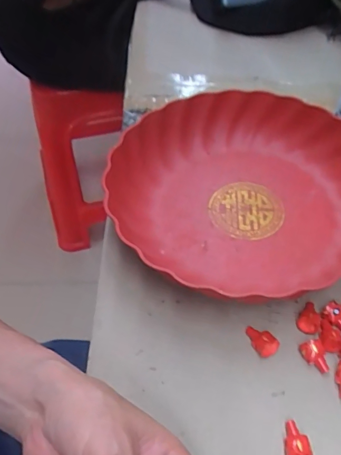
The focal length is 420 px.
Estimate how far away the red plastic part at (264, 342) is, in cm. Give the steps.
Edge pixels: (248, 326), (273, 355)
Physical span ≈ 2.9 cm
Span in pixels = √((273 − 248)² + (355 − 326)²) = 38 px
Distance = focal length × physical span / span in pixels = 420 × 2.9 / 38 = 32.1 cm
